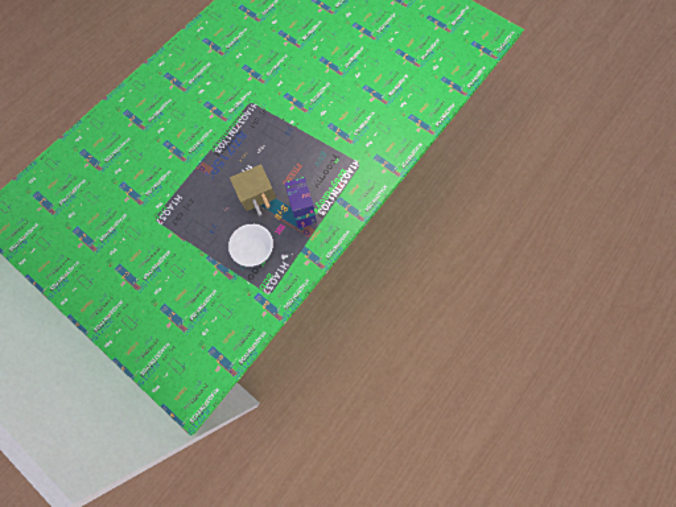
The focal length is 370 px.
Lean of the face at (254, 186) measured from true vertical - 89 deg
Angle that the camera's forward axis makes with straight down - 16 deg
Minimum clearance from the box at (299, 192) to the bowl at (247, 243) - 7.4 cm
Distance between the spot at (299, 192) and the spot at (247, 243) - 21.5 cm
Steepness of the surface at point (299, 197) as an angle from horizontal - 0 deg
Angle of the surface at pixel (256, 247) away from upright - 88 deg
